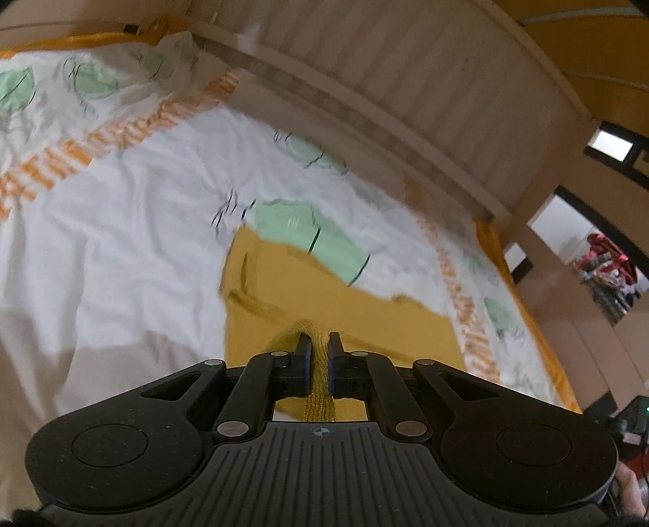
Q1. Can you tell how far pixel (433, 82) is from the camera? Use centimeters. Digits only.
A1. 107.4

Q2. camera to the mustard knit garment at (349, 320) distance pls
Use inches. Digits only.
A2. 16.4

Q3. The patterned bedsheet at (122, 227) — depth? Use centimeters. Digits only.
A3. 31.2

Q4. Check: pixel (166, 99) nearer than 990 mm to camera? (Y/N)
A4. Y

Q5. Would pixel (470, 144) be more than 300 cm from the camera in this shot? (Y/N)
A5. N

